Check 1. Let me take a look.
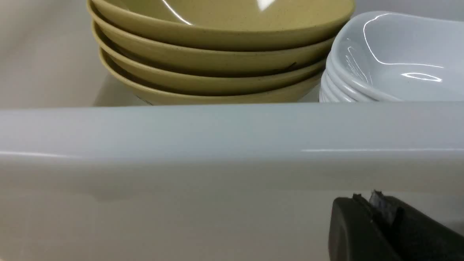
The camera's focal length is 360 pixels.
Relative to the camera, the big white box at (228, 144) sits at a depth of 13 centimeters.
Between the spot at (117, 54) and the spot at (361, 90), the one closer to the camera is the spot at (361, 90).
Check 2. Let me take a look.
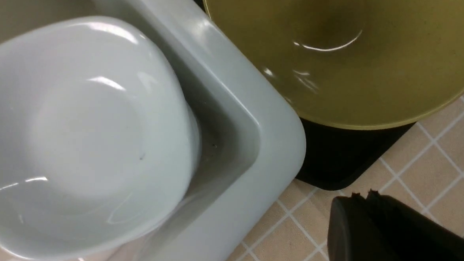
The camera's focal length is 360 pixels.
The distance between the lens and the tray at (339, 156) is 32 centimeters.
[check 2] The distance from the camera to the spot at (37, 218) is 20 centimeters.
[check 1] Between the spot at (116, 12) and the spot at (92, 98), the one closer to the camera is the spot at (116, 12).
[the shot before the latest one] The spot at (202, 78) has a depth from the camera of 25 centimeters.
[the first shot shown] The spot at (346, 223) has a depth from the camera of 10 centimeters.
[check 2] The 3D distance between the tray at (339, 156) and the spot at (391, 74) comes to 8 centimeters.
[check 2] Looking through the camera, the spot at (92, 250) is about 19 centimeters away.
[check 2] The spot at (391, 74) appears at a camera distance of 29 centimeters.
